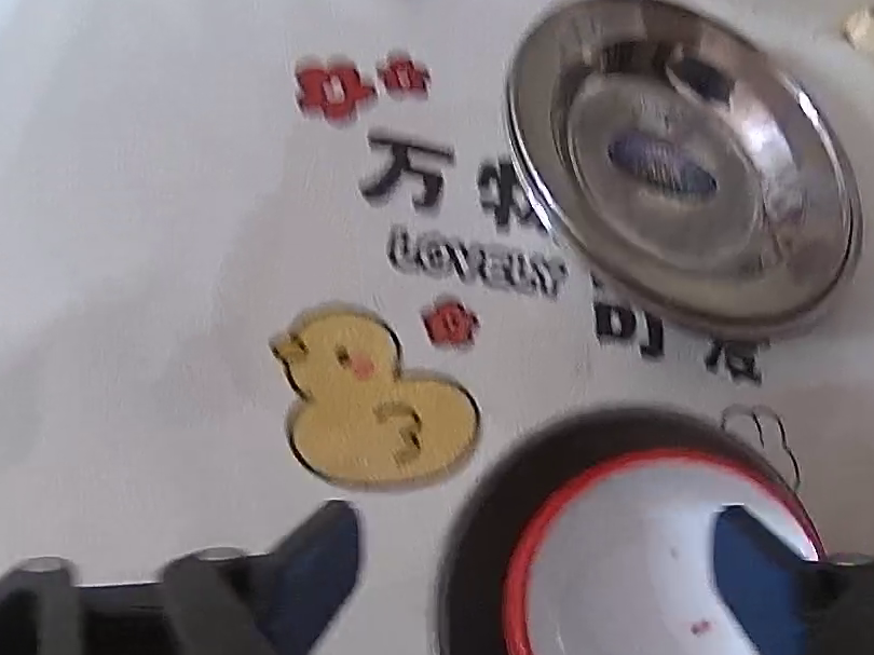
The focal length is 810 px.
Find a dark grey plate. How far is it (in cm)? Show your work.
Position in the image: (667, 148)
Edge pixels: (523, 41), (838, 284)
Size in the image = sqrt((838 - 523)**2 + (284 - 41)**2) = 398 px
Real size ~ 16.0 cm
Depth = focal length * real size / size in the image = 810 * 16.0 / 398 = 32.6 cm
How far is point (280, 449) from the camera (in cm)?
24.5
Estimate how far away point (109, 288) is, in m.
0.24
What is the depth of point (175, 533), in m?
0.22
